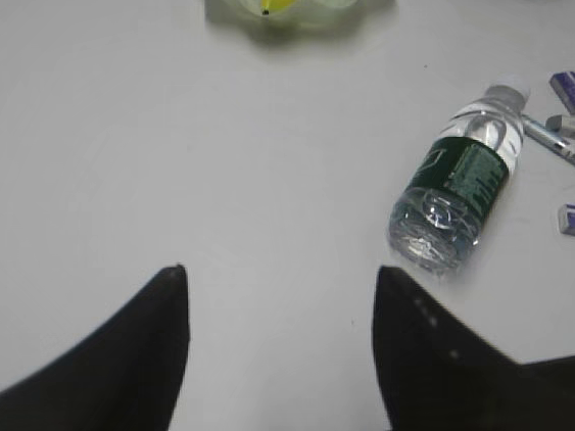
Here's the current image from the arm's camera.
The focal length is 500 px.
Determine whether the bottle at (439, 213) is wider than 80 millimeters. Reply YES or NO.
NO
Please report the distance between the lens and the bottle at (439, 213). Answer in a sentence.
The scene depth at the bottle at (439, 213) is 334 millimeters.
